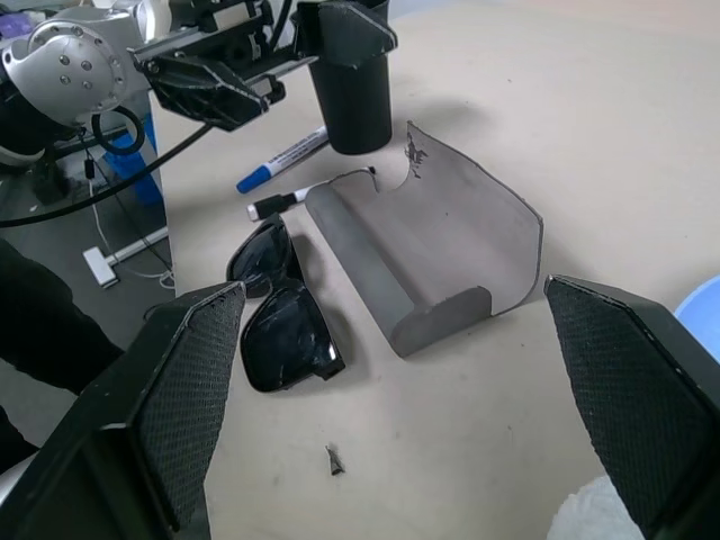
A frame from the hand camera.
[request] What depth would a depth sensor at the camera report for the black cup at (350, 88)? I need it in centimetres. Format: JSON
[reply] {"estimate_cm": 37.3}
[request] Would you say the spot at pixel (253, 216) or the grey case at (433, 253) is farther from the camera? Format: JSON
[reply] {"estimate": "spot at pixel (253, 216)"}
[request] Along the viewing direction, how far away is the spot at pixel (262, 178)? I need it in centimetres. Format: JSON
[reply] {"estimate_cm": 40.0}
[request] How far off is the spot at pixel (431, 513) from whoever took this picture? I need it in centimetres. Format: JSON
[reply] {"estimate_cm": 17.0}
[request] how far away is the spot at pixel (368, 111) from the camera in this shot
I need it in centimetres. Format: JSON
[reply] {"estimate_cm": 39.2}
